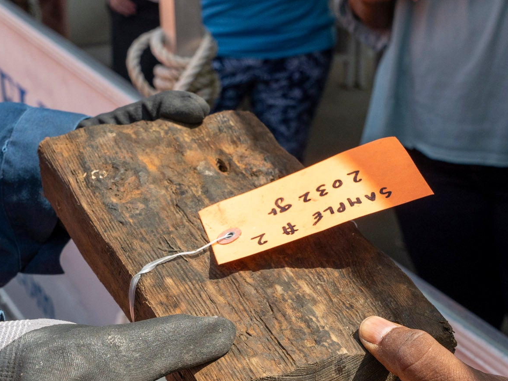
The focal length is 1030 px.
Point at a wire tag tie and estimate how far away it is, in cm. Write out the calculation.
Pixel: (161, 261)
Opposite edges: (127, 292), (238, 228)
Span in the image = sqrt((238 - 127)^2 + (292 - 228)^2) = 128 px
True span: about 7.2 cm
Depth = focal length * true span / span in the image = 1030 * 7.2 / 128 = 57.9 cm
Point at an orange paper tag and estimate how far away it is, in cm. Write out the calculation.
Pixel: (316, 198)
Opposite edges: (209, 235), (414, 164)
Span in the image = sqrt((414 - 209)^2 + (235 - 164)^2) = 217 px
True span: about 12.4 cm
Depth = focal length * true span / span in the image = 1030 * 12.4 / 217 = 58.9 cm
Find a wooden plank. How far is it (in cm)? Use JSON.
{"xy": [257, 293], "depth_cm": 56.9}
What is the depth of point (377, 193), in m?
0.585
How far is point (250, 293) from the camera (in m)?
0.569
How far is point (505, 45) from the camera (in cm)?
86.8
